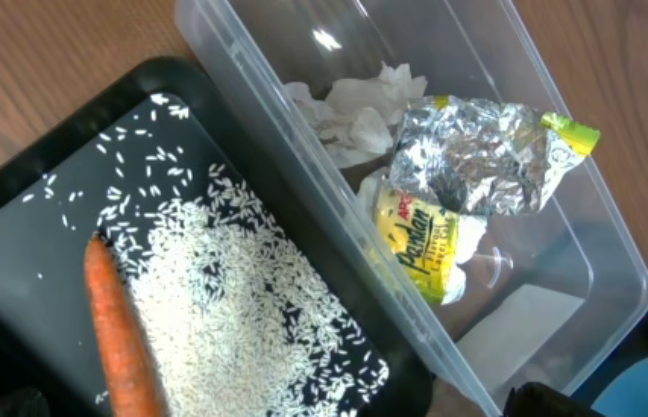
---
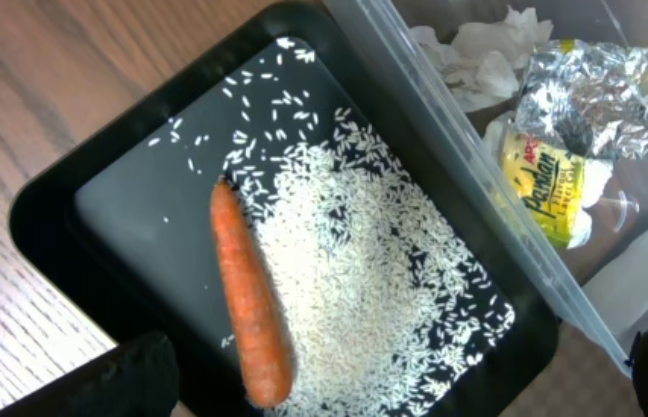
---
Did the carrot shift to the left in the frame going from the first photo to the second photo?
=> no
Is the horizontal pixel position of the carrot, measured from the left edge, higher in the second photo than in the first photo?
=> yes
